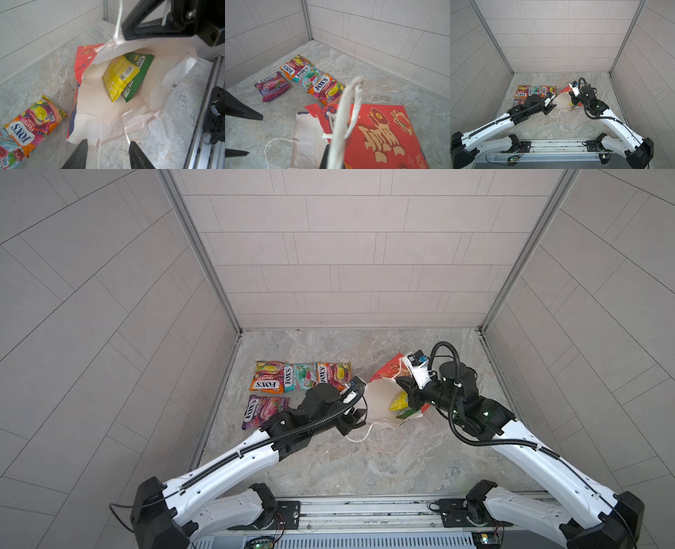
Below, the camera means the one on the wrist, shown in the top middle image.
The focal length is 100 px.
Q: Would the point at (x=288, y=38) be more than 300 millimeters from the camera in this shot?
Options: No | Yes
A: Yes
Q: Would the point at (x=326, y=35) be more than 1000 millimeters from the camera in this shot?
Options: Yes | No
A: No
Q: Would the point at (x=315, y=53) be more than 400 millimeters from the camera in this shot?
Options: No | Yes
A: Yes
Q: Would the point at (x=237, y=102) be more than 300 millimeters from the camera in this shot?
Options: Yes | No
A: No
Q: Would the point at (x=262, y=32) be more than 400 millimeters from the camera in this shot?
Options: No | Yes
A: Yes
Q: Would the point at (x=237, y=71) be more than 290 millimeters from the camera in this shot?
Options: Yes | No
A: Yes
